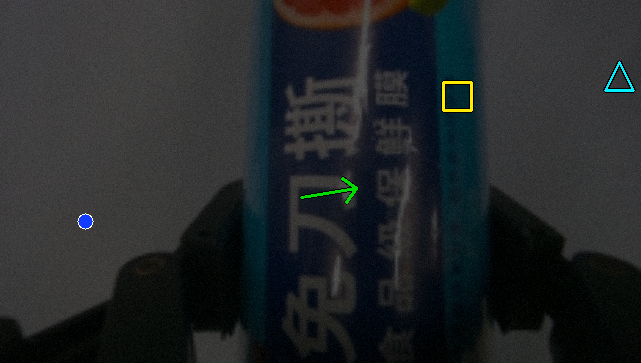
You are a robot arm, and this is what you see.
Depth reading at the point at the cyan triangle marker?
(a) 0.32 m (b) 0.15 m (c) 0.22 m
(b) 0.15 m
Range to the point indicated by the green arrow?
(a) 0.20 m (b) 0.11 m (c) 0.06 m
(c) 0.06 m
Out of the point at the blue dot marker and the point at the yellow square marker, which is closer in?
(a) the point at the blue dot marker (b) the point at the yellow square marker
(b) the point at the yellow square marker
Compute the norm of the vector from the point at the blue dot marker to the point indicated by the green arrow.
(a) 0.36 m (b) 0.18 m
(b) 0.18 m
